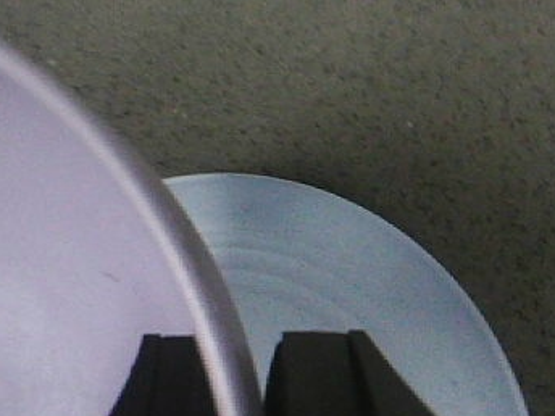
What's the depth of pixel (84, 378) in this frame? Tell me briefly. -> The range from the camera to pixel (84, 378) is 14.6cm.
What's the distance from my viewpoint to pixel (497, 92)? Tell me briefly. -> Relative to the camera, pixel (497, 92) sits at a depth of 33.6cm.
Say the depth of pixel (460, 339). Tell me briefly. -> Pixel (460, 339) sits 26.8cm from the camera.
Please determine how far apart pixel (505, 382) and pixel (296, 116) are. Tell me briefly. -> Pixel (296, 116) lies at a distance from pixel (505, 382) of about 14.5cm.
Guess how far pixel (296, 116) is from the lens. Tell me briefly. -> From the viewpoint of this photo, pixel (296, 116) is 34.6cm away.
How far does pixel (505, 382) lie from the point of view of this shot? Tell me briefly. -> In camera coordinates, pixel (505, 382) has a depth of 25.6cm.
